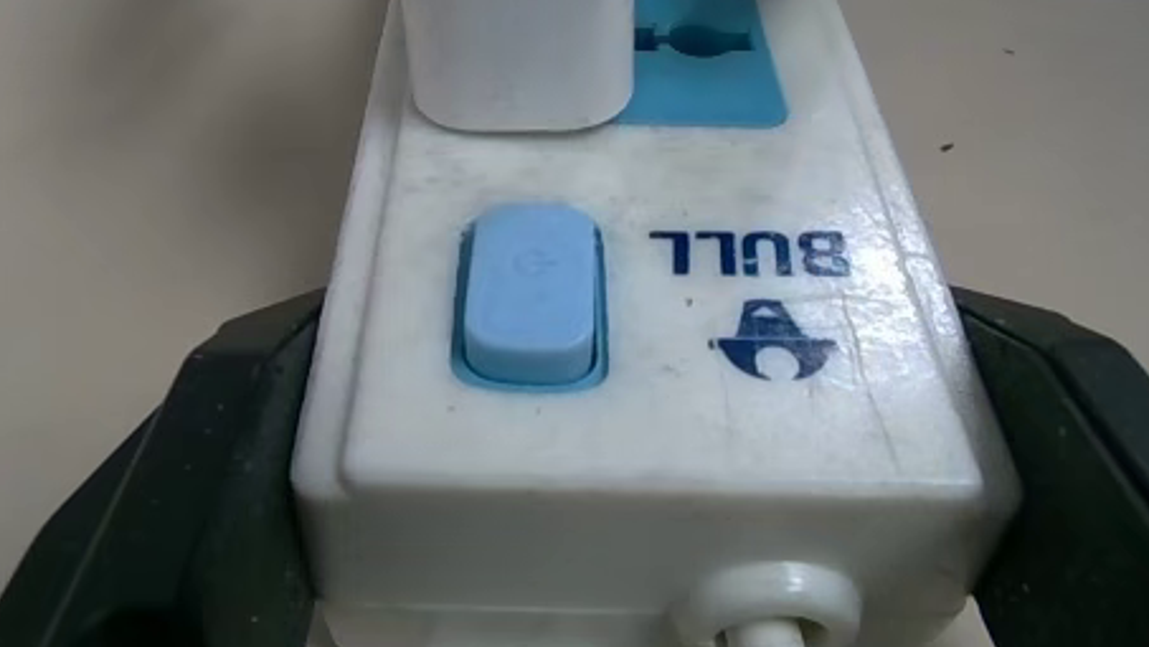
[request] Planning a pinch grasp: is the blue switch narrower than the 2.7 centimetres finger gap? (Y/N)
[reply] Y
[request] At what distance from the camera does the power strip appear? No need to be exact.
[reply] Approximately 8 centimetres
[request] I'd like to know the distance between the blue switch and the power strip. No need to be exact.
[reply] Approximately 1 centimetre
[request] what depth is the blue switch at
No need to be exact.
[reply] Approximately 8 centimetres
